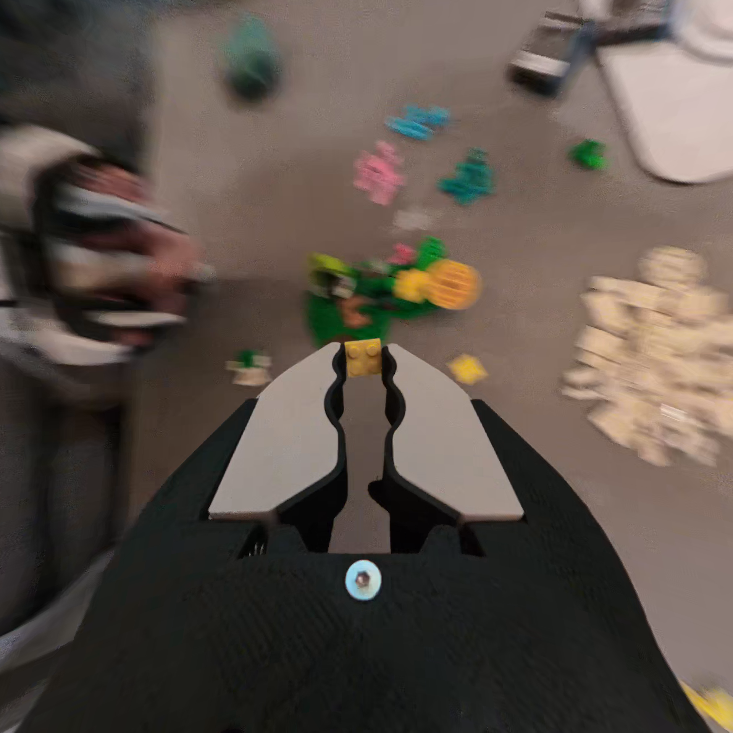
distance from the blurred green model at (357,301) to the square yellow studded brick at (363,357), in centimeters? Round it. Spell it out.
=> Eleven centimetres
Camera-to-square yellow studded brick at (363,357) range, in centimeters? Round it. Spell it out.
=> Fourteen centimetres
How far off is the grey table at (277,238) from the ribbed orange disc at (456,283), in centimeters? Round it. Spell it out.
=> Seventeen centimetres
How far off is the blurred green model at (357,301) from whoever took this picture, in centimeters? Round it. Spell it out.
=> Twenty-four centimetres
Is the grey table at (277,238) at a shallower depth than the ribbed orange disc at (456,283)? (Y/N)
=> N
the depth at pixel (174,433), in centimeters? Round it. Spell it out.
=> Twenty-seven centimetres
Pixel (699,524) vs pixel (215,443): is the first one nearer the camera? (Y/N)
=> N
